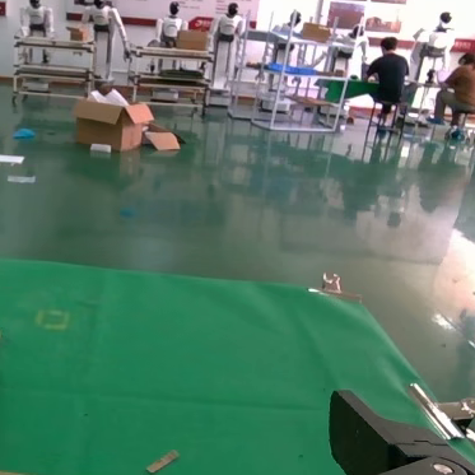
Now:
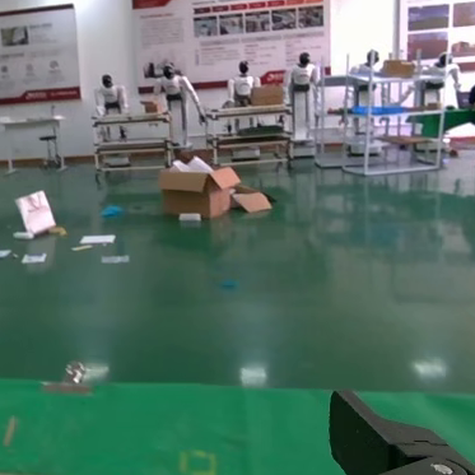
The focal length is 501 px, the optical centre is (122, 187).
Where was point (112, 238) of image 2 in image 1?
[21, 159]
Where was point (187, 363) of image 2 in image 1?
hidden
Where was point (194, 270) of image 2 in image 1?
[97, 197]
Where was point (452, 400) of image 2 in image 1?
[275, 287]
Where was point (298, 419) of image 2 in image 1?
[147, 293]
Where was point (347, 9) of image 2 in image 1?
out of view
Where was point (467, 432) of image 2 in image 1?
[279, 308]
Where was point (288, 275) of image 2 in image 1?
[184, 210]
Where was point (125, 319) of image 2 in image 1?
[24, 234]
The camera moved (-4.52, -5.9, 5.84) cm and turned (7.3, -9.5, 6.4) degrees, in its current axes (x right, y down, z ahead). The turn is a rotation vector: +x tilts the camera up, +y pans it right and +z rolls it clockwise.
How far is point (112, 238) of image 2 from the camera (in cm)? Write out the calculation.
Same point in image 1: (21, 159)
Lens distortion: small
Corrected for the turn = (21, 159) rotated by (-7.3, 9.5, -6.4) degrees = (106, 230)
Shift in y = 230 − 238 = -8 px, too small to triangulate
Depth by eye ≈ 396.8 cm
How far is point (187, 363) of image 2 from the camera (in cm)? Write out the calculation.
Same point in image 1: hidden, so can't triangulate
Depth by eye ≈ 211.7 cm
